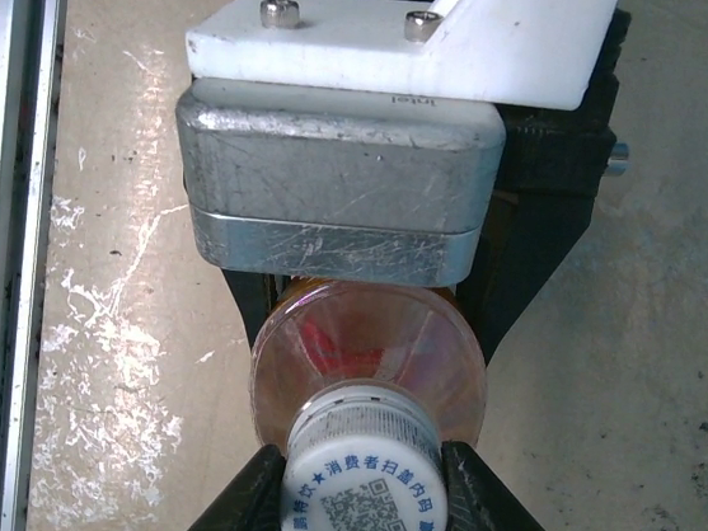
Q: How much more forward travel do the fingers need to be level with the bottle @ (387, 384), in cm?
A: Approximately 0.8cm
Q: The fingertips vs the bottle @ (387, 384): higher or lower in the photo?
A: Lower
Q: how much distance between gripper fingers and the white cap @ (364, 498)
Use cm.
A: Approximately 1.3cm
